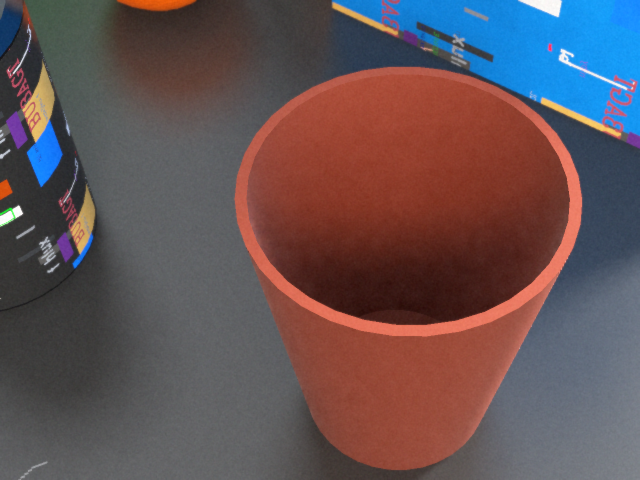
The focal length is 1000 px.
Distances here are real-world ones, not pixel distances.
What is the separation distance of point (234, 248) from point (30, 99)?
0.100 m

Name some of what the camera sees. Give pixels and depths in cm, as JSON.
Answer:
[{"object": "cup", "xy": [405, 247], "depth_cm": 32.6}]

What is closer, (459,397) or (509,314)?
(509,314)

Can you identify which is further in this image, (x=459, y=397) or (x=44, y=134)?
(x=44, y=134)

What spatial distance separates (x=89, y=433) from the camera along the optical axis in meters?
0.330

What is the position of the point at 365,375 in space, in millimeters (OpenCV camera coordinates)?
(11, 34, 251)

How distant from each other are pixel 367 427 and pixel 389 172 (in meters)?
0.076

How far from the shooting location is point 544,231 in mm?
268

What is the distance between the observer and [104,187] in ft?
1.287

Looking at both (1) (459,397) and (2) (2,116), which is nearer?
(1) (459,397)

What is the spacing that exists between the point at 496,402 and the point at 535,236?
0.258ft

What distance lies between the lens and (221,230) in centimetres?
37.8

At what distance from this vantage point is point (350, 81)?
10.80 inches

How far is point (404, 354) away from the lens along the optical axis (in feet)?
0.772

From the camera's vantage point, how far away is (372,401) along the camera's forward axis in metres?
0.266

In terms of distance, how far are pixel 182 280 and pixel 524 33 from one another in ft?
0.536

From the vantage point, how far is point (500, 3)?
38.5cm

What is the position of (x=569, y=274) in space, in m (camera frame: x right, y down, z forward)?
(0.090, 0.012, 0.360)
